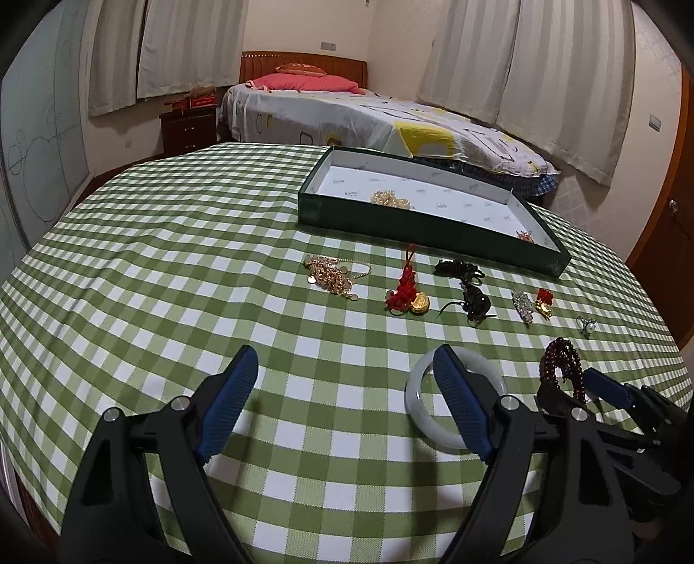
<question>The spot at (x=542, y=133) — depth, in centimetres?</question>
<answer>113.5cm</answer>
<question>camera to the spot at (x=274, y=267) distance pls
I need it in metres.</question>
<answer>0.212m</answer>
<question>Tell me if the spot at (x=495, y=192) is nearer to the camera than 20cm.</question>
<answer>no</answer>
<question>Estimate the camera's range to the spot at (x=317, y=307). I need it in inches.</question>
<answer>7.3in</answer>
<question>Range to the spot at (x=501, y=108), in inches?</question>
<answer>52.8in</answer>
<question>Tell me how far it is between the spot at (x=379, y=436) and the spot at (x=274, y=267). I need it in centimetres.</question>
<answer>14.9cm</answer>
